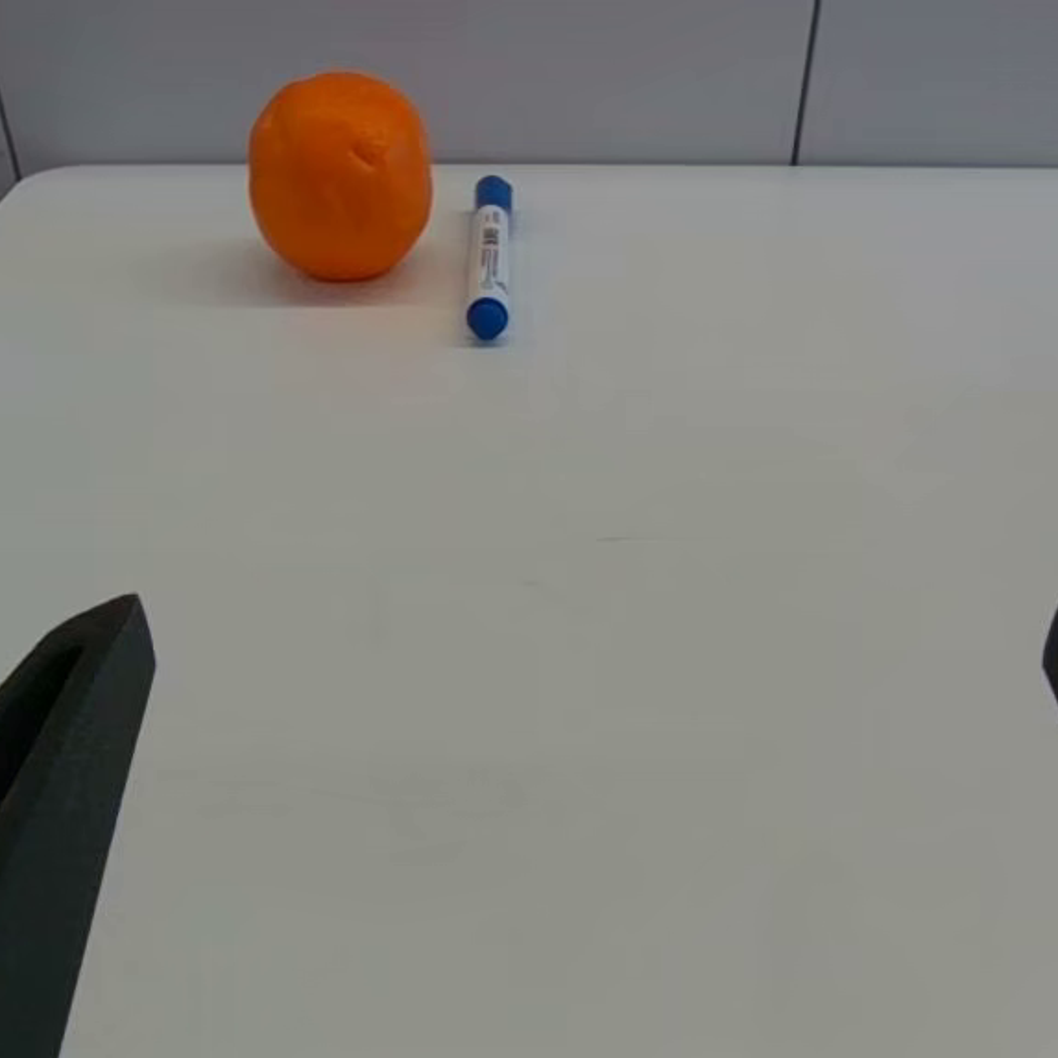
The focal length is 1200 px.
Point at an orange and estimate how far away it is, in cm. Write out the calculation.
Location: (338, 178)
Opposite edges: (340, 71), (340, 279)
Apparent span = 279 - 71 = 208 px
Real span: about 7.8 cm
Distance from the camera = focal length * real span / apparent span = 1200 * 7.8 / 208 = 45.0 cm
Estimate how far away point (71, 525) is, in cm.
35.9
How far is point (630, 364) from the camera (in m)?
0.44
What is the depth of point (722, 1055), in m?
0.22
